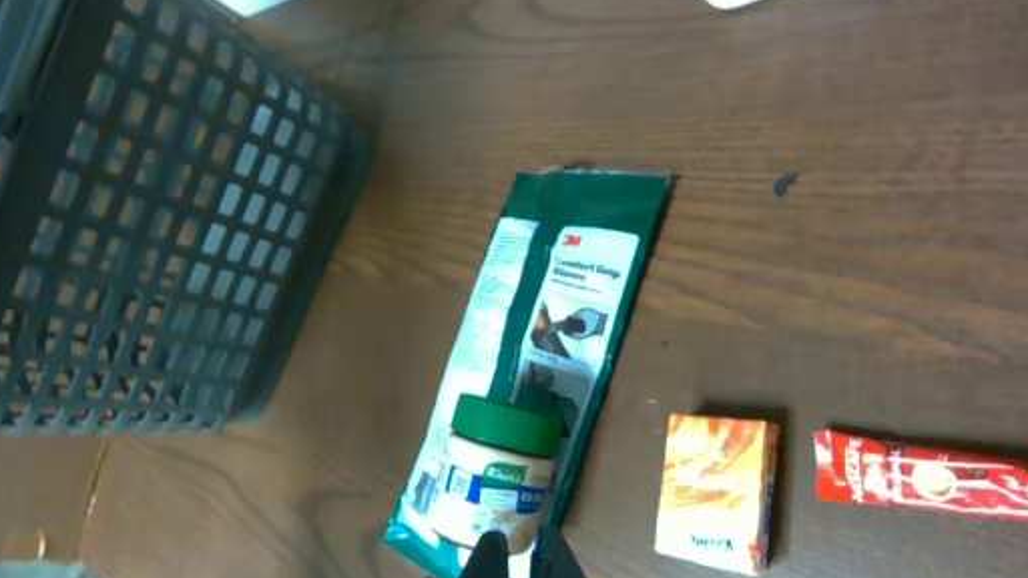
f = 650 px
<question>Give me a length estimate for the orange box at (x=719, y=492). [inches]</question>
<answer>3.0 in.</answer>
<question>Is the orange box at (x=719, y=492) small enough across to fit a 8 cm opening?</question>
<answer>Yes.</answer>
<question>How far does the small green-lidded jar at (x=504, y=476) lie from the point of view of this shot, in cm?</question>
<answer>36.9 cm.</answer>
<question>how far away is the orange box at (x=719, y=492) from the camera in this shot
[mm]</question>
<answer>325 mm.</answer>
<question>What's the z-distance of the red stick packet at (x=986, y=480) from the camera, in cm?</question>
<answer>26.8 cm.</answer>
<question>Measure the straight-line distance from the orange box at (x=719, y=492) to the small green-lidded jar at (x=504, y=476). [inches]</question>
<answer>4.6 in.</answer>
